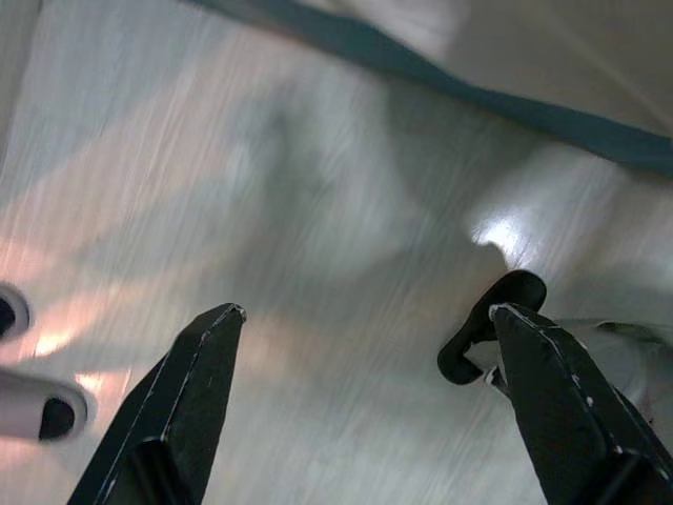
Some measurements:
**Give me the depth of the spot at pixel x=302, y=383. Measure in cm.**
65.1 cm

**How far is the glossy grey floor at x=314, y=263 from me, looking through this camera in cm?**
63.9 cm

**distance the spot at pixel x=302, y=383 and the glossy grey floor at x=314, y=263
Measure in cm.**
18.5 cm

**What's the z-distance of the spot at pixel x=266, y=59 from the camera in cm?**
62.7 cm

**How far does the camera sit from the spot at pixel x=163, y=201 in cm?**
65.9 cm

